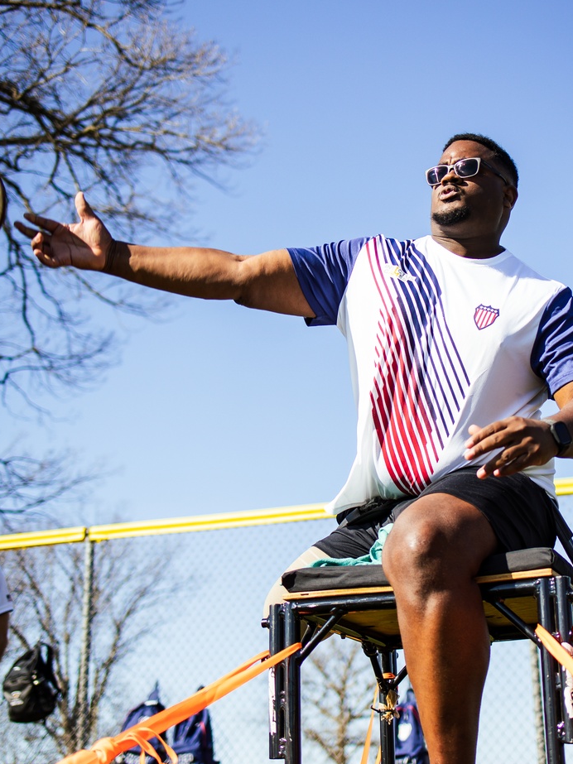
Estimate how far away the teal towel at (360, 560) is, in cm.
302.3
